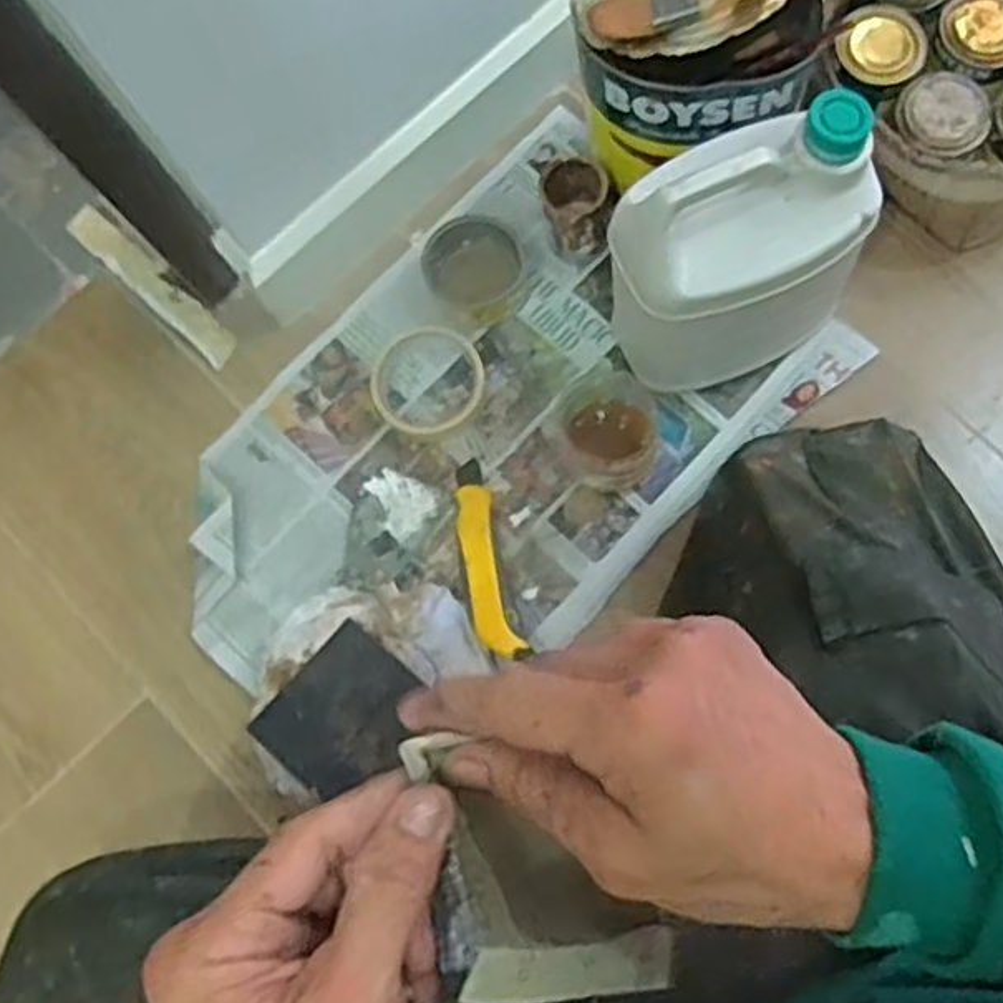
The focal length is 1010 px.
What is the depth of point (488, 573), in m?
0.771
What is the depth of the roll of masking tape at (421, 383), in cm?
81.5
